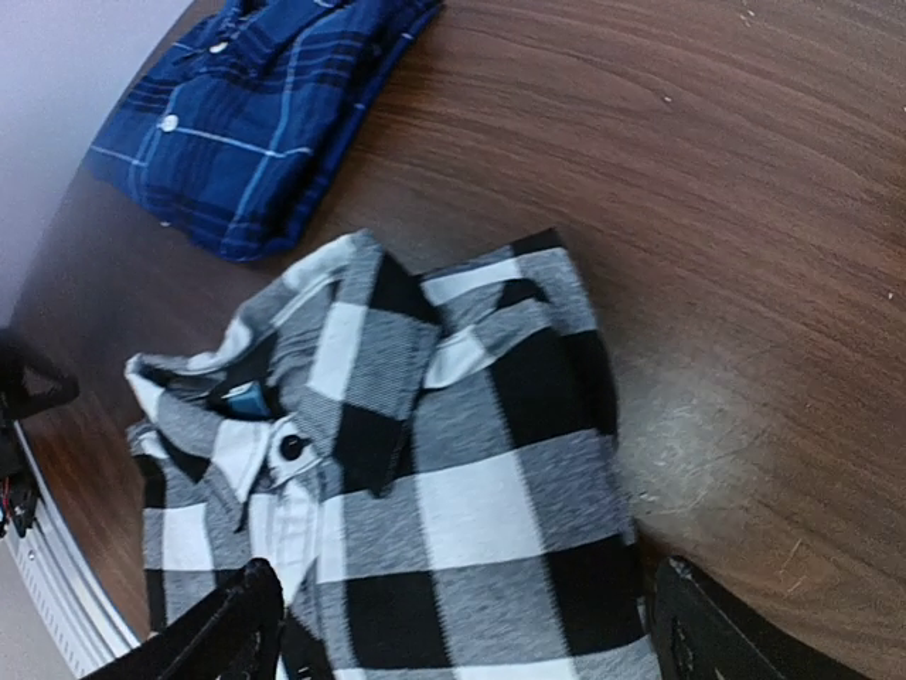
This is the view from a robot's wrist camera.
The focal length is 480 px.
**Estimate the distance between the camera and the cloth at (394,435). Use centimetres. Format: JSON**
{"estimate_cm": 17.2}

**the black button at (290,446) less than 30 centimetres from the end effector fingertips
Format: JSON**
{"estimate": true}

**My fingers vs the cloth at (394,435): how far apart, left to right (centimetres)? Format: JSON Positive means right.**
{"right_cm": -2.6}

